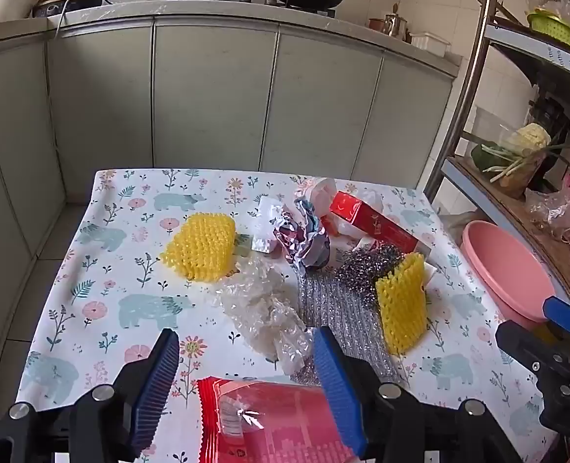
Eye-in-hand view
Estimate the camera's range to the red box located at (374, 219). It's about 28.1 centimetres away.
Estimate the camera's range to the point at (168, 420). It's about 16.1 centimetres away.
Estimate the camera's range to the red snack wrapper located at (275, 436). It's about 16.3 centimetres away.
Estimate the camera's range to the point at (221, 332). It's about 23.0 centimetres away.
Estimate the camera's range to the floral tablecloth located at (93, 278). It's about 23.8 centimetres away.
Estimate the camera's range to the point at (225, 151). It's about 105.7 centimetres away.
